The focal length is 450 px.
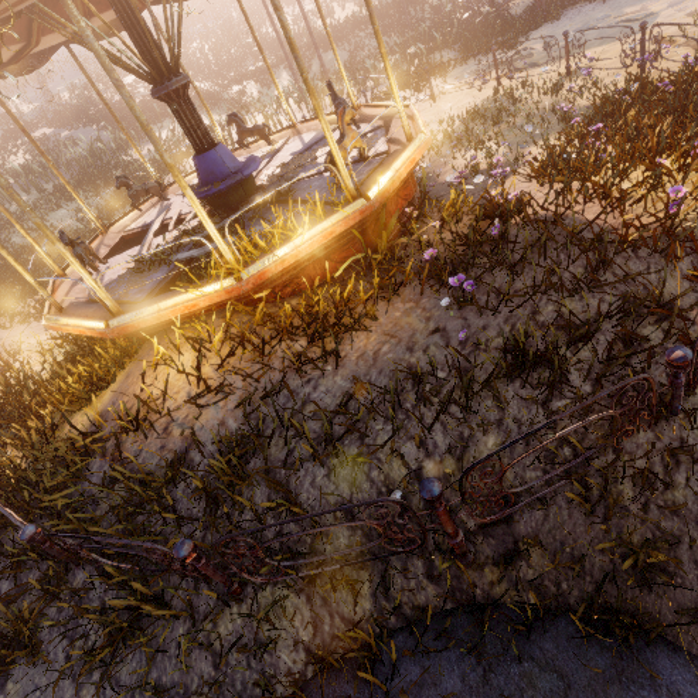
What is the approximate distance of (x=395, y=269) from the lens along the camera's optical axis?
6.21m

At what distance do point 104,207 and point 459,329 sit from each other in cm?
1550

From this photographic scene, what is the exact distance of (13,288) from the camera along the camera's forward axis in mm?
12213

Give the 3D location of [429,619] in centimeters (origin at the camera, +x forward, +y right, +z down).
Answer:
(361, 65, 215)

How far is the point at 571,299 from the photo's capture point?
15.1 ft

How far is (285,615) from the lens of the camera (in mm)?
3802

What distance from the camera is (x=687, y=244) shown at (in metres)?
4.64

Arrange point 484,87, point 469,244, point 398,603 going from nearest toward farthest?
point 398,603, point 469,244, point 484,87

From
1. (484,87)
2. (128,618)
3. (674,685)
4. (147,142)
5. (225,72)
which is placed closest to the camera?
(674,685)

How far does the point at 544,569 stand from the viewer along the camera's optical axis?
3.55 metres

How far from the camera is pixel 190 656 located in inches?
159

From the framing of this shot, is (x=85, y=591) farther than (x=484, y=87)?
No

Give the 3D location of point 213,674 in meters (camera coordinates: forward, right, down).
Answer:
(3.94, -1.15, 2.77)

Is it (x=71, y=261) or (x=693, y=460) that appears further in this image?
(x=71, y=261)

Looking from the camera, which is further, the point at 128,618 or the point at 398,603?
the point at 128,618

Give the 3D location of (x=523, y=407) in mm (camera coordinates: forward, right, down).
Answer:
(4032, 1575, 520)

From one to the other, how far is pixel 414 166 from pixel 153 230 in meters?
5.53

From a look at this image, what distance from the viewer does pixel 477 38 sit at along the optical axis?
1763 centimetres

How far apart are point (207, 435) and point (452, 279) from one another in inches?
127

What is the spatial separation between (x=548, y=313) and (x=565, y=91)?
843 centimetres

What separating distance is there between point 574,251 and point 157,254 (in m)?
6.83

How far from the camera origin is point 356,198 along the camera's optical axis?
20.8 ft

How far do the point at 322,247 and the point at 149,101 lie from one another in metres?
27.9
